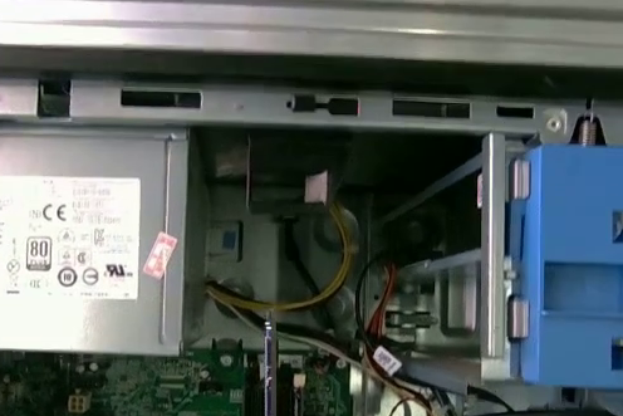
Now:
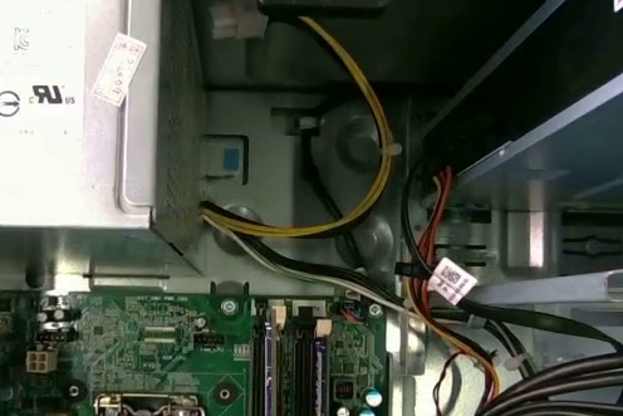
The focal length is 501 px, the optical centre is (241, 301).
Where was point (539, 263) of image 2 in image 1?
[472, 325]
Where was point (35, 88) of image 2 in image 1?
[108, 266]
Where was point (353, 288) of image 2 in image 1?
[324, 347]
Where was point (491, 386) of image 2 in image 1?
out of view
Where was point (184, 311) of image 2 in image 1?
[191, 363]
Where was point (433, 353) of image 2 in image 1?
[389, 395]
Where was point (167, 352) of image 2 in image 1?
[178, 395]
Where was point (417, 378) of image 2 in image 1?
[375, 415]
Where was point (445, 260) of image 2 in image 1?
[381, 346]
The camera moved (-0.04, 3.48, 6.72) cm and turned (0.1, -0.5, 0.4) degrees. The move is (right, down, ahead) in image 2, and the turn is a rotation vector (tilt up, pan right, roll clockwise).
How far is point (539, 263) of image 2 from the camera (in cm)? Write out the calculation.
In image 1: (472, 325)
Lens distortion: small
With the camera's turn undone = (472, 325) rotated by (-0.1, 0.5, -0.4) degrees = (478, 324)
Disparity in x = 478 − 539 = -61 px
Pixels from centre = 478 − 241 = 237 px
Depth = (focal length × move right − pixels from centre × move ahead) ÷ disparity = (501 × (-0.04) − 237 × 6.72) ÷ (-61) = (-20.04 − 1592.64) ÷ (-61) = -1612.68 ÷ (-61) = 26.4 cm
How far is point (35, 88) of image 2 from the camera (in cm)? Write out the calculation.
In image 1: (108, 266)
Lens distortion: small
With the camera's turn undone = (108, 266) rotated by (-0.1, 0.5, -0.4) degrees = (112, 268)
Disparity in y = 268 − 88 = 180 px
Pixels from centre = 268 − 301 = -33 px
Depth = (focal length × move down − pixels from centre × move ahead) ÷ disparity = (501 × 3.48 − (-33) × 6.72) ÷ 180 = (1743.48 − (-221.76)) ÷ 180 = 1965.24 ÷ 180 = 10.9 cm
